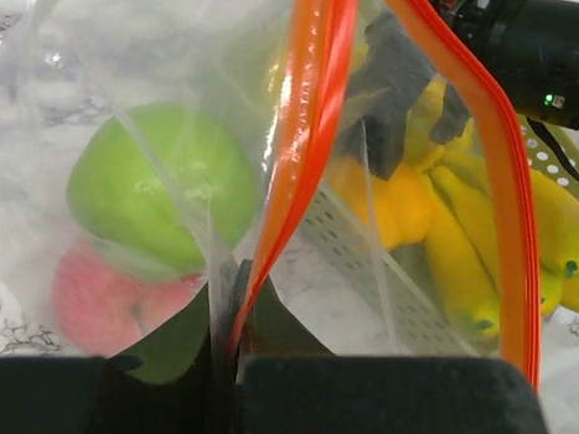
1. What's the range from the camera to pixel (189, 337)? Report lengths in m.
Approximately 0.085 m.
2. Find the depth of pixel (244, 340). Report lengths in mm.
Approximately 86 mm.
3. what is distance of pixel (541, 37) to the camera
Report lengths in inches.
Approximately 8.9 in.
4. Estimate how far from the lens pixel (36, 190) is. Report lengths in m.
Approximately 0.289 m.
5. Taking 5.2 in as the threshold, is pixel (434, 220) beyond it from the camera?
Yes.
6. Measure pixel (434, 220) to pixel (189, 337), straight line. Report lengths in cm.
Approximately 25.9 cm.
